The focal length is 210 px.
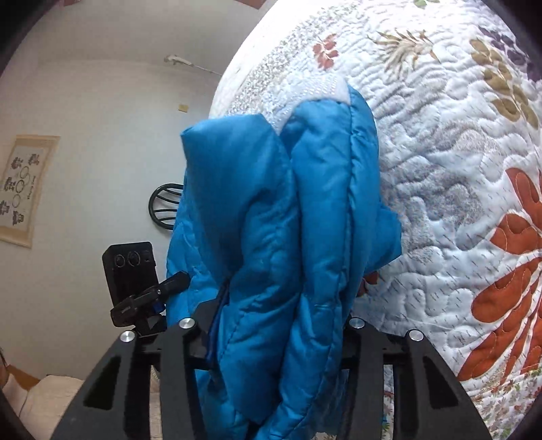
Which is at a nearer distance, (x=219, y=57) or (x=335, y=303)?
(x=335, y=303)

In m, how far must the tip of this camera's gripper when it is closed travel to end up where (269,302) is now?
0.055

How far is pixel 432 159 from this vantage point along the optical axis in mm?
105

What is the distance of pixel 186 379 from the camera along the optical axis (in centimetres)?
4.7

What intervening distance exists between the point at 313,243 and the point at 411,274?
0.095 meters

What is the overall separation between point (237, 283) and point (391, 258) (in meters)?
0.088

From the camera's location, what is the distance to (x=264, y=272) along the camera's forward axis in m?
0.075

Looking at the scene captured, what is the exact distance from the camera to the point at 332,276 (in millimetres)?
70

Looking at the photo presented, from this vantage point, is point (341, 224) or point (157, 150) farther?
point (157, 150)

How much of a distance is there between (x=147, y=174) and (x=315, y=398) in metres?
1.631

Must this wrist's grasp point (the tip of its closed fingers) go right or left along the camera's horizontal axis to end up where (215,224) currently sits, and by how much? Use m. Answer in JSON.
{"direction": "left", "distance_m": 0.023}

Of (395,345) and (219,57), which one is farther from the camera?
(219,57)

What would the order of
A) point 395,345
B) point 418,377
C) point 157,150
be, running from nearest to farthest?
point 418,377, point 395,345, point 157,150

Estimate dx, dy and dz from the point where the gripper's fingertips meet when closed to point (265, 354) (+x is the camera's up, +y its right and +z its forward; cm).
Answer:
(-1.3, -0.3, -5.7)

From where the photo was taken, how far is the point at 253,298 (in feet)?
0.252

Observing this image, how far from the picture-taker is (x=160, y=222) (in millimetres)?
1305

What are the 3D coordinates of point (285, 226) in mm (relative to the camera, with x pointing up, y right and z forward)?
(1, 5, 76)

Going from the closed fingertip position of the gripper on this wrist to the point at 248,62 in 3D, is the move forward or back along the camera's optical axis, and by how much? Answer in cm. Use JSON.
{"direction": "forward", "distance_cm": 45.4}

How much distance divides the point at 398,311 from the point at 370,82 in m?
0.209

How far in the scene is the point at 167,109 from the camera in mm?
1436

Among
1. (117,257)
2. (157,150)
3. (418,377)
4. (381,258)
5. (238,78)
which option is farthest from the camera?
(157,150)

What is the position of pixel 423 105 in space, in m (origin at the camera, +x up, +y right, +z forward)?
(0.095, 0.117, 0.105)

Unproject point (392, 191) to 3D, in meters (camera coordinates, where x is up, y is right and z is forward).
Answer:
(0.030, 0.092, 0.136)

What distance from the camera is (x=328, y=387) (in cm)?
6.6

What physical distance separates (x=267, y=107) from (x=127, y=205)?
131.0 centimetres

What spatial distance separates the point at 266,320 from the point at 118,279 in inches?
9.23

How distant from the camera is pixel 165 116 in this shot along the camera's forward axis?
143.0 centimetres
